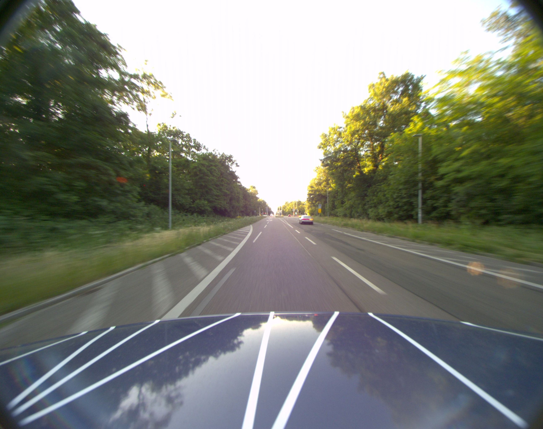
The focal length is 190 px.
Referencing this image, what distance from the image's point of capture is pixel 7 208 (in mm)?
9308

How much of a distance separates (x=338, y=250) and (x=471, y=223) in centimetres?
1314

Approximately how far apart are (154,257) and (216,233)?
748 cm

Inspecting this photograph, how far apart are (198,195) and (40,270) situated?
26.0 m

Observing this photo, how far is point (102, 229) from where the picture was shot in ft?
40.6

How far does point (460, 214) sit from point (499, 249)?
1088 centimetres

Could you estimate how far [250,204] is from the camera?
77371 millimetres

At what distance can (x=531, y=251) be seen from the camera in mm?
6623

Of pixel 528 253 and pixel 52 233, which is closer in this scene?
pixel 528 253

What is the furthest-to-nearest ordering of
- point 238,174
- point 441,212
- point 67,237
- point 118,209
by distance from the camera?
point 238,174
point 441,212
point 118,209
point 67,237

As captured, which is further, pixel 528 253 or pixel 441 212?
pixel 441 212

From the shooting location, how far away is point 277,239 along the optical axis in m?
12.5

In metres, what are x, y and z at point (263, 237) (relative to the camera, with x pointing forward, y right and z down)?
(14.14, -0.70, 1.53)

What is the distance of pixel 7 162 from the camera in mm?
11462

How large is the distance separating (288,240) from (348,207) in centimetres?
3112

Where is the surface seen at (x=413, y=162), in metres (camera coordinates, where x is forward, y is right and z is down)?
(18.61, 13.78, -5.31)

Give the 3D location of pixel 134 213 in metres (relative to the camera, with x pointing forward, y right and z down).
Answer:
(15.04, -10.88, -0.23)

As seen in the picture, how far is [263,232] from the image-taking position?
18.2 meters

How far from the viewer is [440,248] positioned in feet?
30.8

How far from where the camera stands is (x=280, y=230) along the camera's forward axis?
1943cm

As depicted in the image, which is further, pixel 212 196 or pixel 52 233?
pixel 212 196

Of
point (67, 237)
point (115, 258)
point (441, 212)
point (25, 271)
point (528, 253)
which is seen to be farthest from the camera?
point (441, 212)

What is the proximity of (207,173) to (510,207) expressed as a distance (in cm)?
3125
